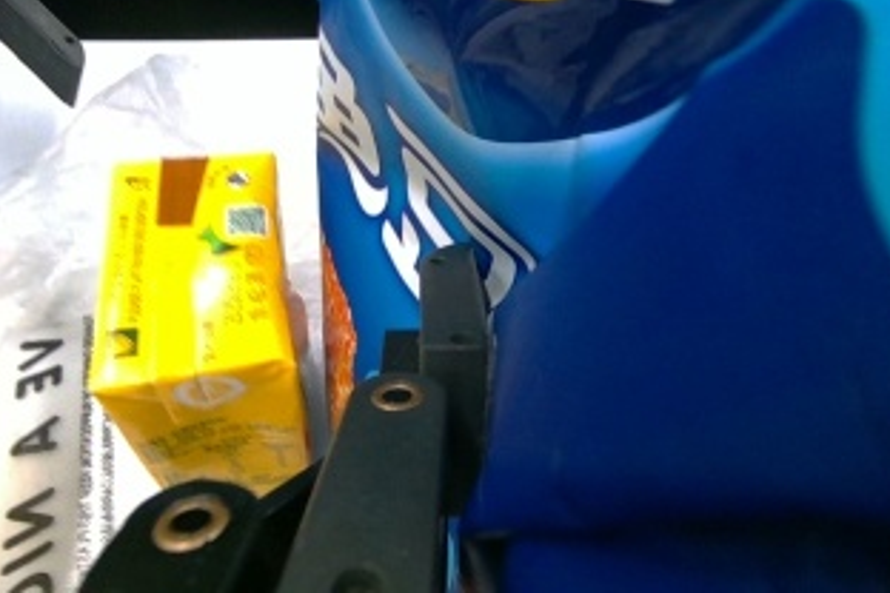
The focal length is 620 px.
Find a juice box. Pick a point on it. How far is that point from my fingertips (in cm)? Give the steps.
Where the fingertips would meet: at (489, 298), depth ≈ 11.2 cm
Juice box: at (201, 323), depth ≈ 13.1 cm
Ahead = object depth - fingertip depth = 13.1 - 11.2 = 1.9 cm
Right of the fingertips ≈ -6.0 cm
Down from the fingertips ≈ 0.7 cm
Total distance = √(ahead² + right² + down²) = √(1.9² + (-6.0)² + 0.7²) = 6.3 cm
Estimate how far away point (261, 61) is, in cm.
34.7
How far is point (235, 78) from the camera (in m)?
0.337
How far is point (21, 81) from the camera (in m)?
0.316
